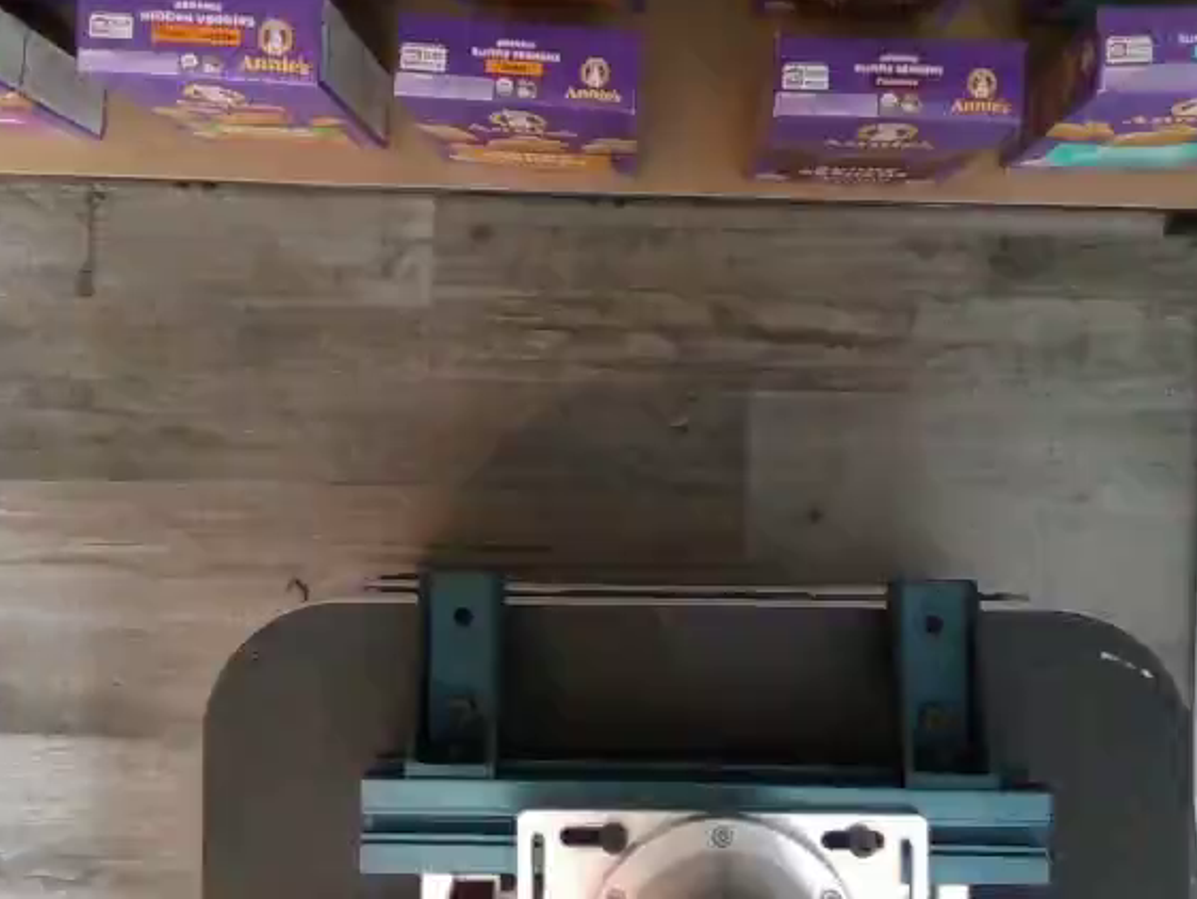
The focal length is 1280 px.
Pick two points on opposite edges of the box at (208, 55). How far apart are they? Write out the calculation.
Actual span ≈ 19.0 cm
Edges: (79, 51), (376, 62)
Span in the image = sqrt((376 - 79)^2 + (62 - 51)^2) = 297 px
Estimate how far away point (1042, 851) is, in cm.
60.6
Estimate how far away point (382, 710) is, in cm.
67.1
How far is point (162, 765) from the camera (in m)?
1.01
